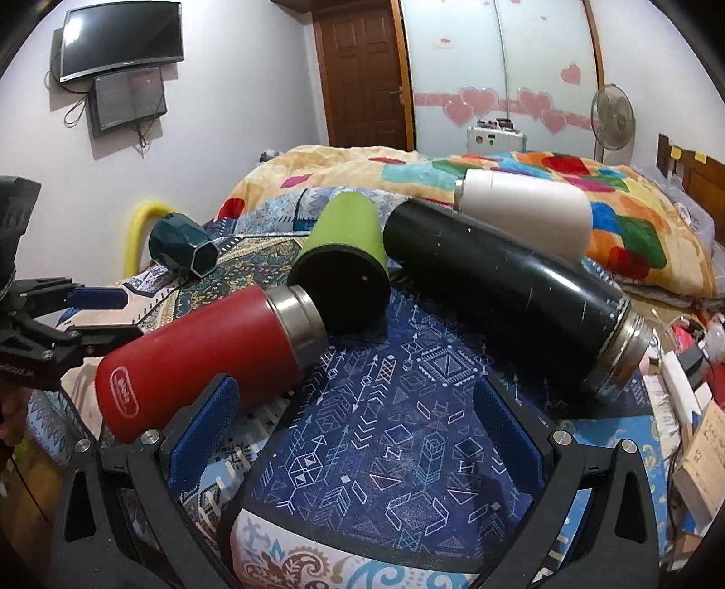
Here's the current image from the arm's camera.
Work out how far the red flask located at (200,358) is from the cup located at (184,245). 21.7 cm
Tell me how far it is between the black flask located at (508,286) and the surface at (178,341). 16.6 cm
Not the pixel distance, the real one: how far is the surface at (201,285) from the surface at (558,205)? 36.5 cm
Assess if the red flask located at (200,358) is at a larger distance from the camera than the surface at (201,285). no
